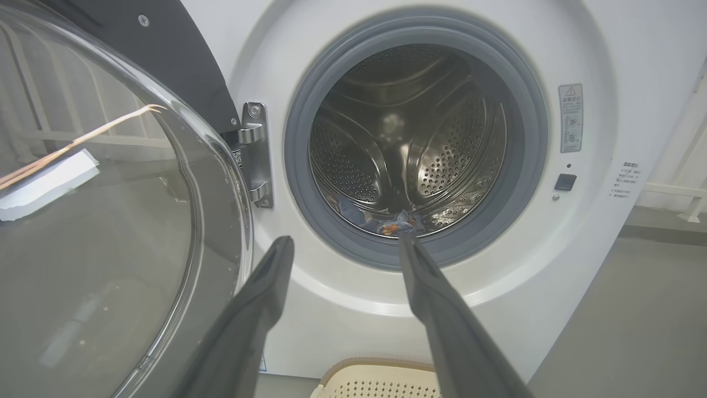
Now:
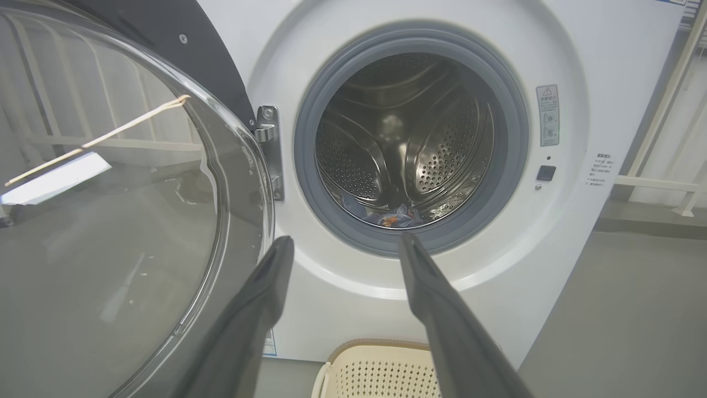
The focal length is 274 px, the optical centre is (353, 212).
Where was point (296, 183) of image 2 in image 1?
[287, 188]
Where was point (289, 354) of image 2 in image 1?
[282, 370]
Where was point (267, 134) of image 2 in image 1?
[253, 135]
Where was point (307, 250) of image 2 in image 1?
[299, 262]
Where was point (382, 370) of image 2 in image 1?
[379, 390]
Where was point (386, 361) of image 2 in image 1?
[384, 382]
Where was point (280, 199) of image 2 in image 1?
[269, 206]
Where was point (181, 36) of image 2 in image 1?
[140, 17]
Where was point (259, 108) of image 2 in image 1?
[245, 105]
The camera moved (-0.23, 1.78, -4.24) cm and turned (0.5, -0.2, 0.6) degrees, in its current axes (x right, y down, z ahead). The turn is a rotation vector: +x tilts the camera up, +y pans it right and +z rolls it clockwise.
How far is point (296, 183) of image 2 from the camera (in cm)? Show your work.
Same point in image 1: (287, 188)
Lens distortion: small
Corrected for the turn = (287, 188) rotated by (-0.5, 0.2, -0.6) degrees = (288, 191)
Disparity in x = 288 - 296 = -8 px, too small to triangulate
Depth by eye ≈ 42.2 cm
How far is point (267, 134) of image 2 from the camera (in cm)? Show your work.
Same point in image 1: (253, 135)
Lens distortion: small
Corrected for the turn = (253, 135) rotated by (-0.5, 0.2, -0.6) degrees = (254, 139)
Disparity in x = 254 - 267 = -13 px
Pixels from centre = 254 - 353 = -99 px
Depth = (focal length * move right - pixels from centre * move ahead) / disparity = (274 * (-0.23) - (-99) * (-4.24)) / (-13) = (-63.02 - 419.76) / (-13) = -482.78 / (-13) = 37.1 cm
